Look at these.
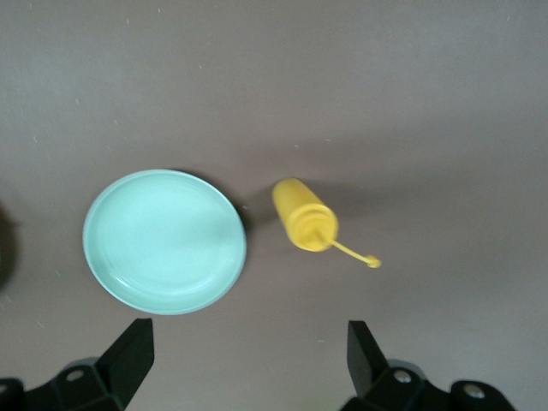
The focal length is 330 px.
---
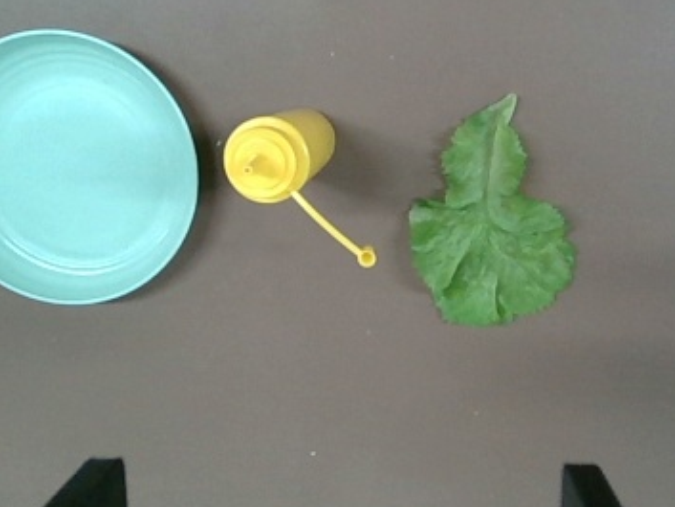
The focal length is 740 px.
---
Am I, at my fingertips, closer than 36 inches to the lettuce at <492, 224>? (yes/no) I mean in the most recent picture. Yes.
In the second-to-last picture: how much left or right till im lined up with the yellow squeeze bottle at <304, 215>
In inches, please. 1.5 inches right, approximately.
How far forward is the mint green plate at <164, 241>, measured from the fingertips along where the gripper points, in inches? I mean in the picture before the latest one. Approx. 11.0 inches.
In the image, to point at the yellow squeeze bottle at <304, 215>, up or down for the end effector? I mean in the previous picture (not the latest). Shift up.
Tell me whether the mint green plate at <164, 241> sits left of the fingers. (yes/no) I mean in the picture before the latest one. Yes.
